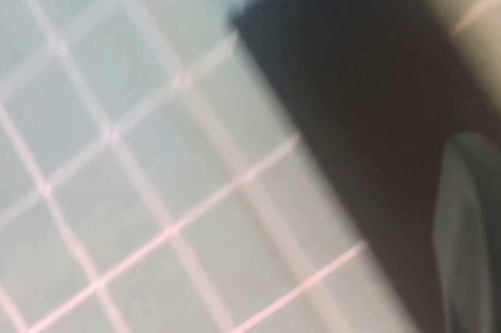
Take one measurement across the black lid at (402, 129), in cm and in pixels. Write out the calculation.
Physical size ≈ 7.4 cm
Edge pixels: (325, 176), (481, 81)
Size in the image = sqrt((481 - 325)^2 + (176 - 81)^2) = 183 px
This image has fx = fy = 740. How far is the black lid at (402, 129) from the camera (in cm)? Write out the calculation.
Distance = focal length * physical size / size in the image = 740 * 7.4 / 183 = 29.9 cm
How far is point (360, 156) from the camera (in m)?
0.30
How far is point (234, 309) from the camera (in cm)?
33.0
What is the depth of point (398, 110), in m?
0.30
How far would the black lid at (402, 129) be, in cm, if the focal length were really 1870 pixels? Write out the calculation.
Distance = focal length * physical size / size in the image = 1870 * 7.4 / 183 = 75.6 cm
